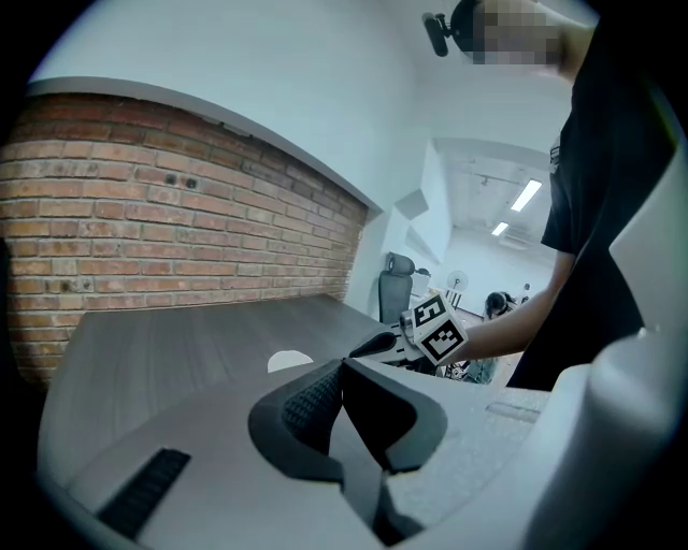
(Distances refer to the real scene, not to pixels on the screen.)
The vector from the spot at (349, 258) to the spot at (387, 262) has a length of 0.282 m.
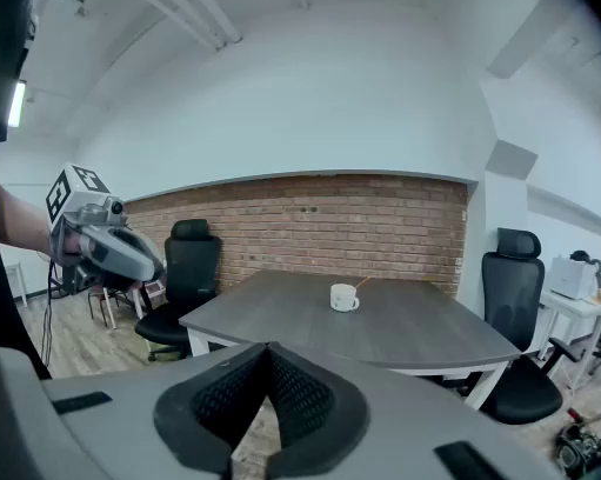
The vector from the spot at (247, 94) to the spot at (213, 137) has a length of 0.401 m.
